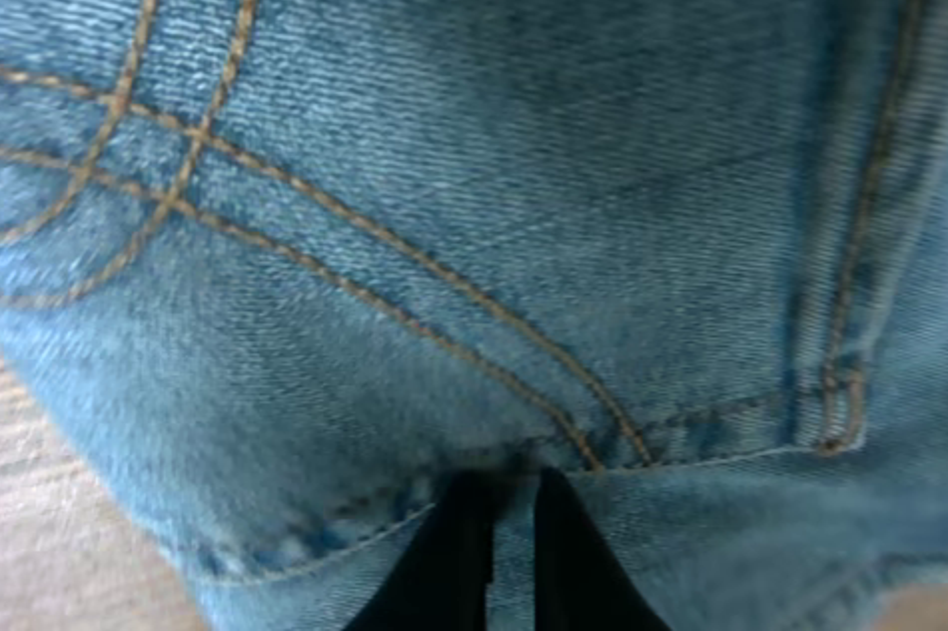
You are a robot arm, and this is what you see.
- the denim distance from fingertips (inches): 1.9
